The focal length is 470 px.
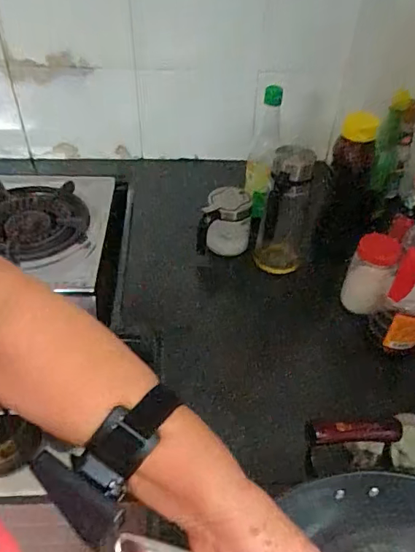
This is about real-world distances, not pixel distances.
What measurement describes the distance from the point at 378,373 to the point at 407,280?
0.508 ft

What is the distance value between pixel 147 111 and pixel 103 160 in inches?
6.51

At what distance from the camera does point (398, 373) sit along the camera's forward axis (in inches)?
26.64

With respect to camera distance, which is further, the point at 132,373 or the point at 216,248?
the point at 216,248

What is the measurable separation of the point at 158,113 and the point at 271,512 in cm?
103.2

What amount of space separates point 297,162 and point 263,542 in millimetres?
538

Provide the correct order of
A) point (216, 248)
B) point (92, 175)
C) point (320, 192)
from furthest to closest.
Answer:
1. point (92, 175)
2. point (216, 248)
3. point (320, 192)

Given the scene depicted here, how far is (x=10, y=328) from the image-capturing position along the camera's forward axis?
0.287m

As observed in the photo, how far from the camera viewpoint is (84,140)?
3.953 ft

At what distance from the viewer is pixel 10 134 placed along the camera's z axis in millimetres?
1070

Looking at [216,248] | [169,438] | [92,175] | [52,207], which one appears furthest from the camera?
[92,175]

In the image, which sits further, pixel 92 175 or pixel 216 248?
pixel 92 175

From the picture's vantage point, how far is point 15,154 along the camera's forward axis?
1.099m

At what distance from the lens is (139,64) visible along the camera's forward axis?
0.990 m

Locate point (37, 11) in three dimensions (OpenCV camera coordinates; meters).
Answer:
(-0.319, -0.490, 0.958)

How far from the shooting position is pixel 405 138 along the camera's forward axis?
89.0 centimetres

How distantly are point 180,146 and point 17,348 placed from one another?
1.060 metres

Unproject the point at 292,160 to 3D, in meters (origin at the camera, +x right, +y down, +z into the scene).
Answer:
(0.122, -0.162, 0.696)

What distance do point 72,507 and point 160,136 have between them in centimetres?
107.5

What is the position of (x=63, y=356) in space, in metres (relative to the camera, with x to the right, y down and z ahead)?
(-0.090, 0.051, 0.290)

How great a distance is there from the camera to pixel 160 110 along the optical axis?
1151mm

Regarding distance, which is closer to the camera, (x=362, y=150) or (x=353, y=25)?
(x=362, y=150)

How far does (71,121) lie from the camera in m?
1.142
